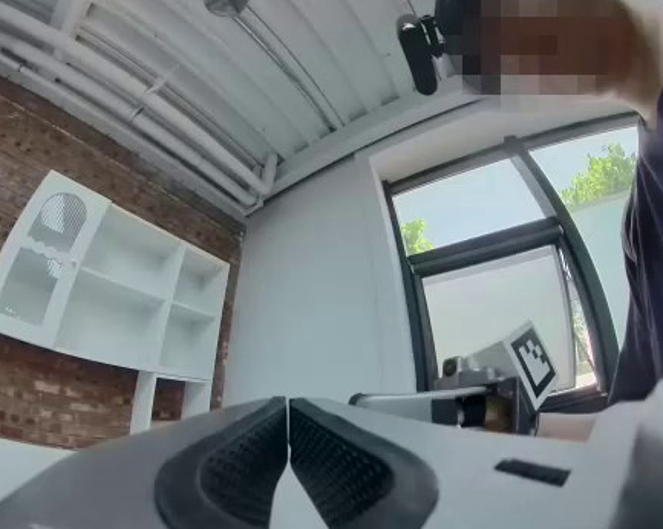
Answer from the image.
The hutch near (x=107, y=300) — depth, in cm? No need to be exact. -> Somewhere near 77 centimetres.
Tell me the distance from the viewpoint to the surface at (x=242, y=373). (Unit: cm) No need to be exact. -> Its depth is about 126 centimetres.
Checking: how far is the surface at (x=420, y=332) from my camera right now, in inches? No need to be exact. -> About 45 inches.
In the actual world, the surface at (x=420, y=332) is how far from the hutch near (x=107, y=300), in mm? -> Just about 1558 millimetres.
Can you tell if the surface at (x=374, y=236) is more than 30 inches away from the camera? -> Yes
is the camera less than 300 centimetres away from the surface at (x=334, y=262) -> Yes
